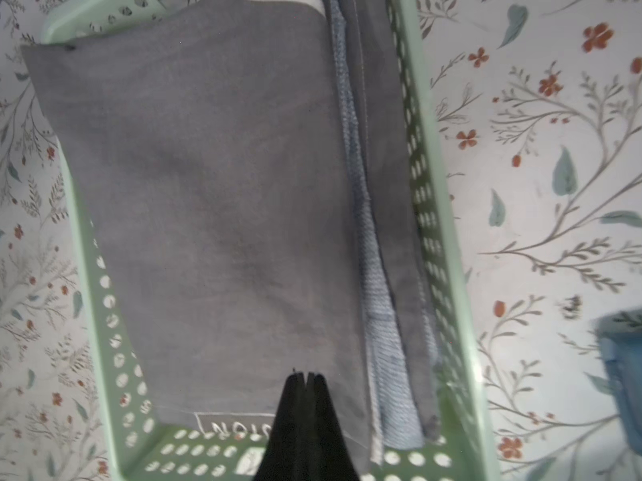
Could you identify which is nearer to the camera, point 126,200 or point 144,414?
point 126,200

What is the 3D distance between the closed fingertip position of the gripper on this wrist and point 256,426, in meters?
0.150

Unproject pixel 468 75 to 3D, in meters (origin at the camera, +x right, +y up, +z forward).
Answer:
(0.113, 0.119, 0.210)

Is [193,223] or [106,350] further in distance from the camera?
[106,350]

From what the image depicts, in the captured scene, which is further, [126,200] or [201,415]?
[201,415]

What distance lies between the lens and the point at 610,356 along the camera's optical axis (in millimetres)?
190

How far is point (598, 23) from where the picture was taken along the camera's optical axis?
0.191m

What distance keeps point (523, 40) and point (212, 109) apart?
0.226 metres

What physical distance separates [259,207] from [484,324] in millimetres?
189

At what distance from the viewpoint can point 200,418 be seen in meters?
0.215

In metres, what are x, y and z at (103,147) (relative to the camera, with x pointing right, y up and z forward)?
(-0.144, 0.058, 0.172)

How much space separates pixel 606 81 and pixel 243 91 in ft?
0.802

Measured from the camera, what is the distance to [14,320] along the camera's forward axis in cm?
33.7

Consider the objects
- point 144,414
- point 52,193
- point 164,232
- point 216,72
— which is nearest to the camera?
point 216,72

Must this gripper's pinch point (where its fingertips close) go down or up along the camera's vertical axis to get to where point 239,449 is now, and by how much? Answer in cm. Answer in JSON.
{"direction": "down", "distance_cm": 10.1}

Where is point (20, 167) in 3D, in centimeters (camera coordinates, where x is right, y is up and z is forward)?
(-37.6, 8.5, 32.0)

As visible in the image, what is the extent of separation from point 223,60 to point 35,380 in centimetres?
44.5

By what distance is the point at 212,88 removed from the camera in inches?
6.12

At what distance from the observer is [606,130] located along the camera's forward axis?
19.3cm

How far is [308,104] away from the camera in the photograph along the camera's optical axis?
6.10 inches

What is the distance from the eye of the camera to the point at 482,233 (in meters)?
0.212

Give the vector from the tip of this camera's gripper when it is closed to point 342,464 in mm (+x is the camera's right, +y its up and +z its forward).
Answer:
(8, 3, -35)

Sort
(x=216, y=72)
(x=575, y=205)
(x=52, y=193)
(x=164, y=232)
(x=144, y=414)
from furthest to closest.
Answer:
(x=52, y=193) > (x=144, y=414) > (x=575, y=205) > (x=164, y=232) > (x=216, y=72)

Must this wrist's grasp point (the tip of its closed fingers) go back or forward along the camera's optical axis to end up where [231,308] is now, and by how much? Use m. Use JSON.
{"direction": "forward", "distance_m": 0.082}

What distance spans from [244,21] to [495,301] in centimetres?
24.4

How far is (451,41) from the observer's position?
0.212 m

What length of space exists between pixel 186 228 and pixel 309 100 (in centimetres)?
10.6
